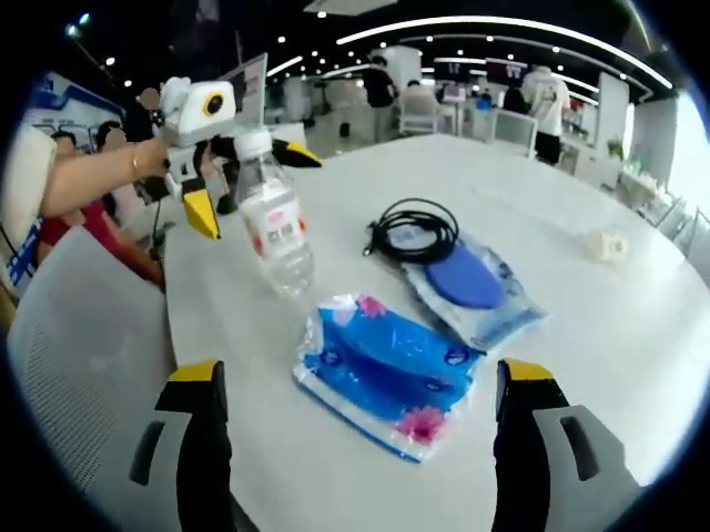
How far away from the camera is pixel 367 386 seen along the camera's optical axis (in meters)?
0.163

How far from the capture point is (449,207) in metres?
0.388

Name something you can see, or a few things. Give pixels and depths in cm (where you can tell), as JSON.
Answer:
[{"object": "blue printed packet", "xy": [385, 371], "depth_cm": 15.5}, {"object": "coiled black cable", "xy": [413, 232]}, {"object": "blue pouch", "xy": [472, 283], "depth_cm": 23.5}]

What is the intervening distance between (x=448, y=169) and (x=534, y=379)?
0.593 m

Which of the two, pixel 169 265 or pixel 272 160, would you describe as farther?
pixel 169 265

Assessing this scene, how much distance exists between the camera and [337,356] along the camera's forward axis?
183mm

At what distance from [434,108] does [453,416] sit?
3.140m

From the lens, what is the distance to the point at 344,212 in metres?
0.398

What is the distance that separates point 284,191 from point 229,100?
13.6 centimetres

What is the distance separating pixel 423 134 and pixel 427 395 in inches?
124.47

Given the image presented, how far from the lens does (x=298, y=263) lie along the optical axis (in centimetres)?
22.7

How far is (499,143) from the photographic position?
1.783 m

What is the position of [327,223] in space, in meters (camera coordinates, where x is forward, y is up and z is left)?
(0.374, 0.062, 0.052)

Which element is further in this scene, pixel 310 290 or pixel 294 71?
pixel 294 71

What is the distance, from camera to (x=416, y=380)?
0.143m

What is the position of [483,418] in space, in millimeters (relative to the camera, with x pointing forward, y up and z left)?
(136, -124, -97)

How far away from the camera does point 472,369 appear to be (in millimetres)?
156

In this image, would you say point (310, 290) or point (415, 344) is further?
point (310, 290)
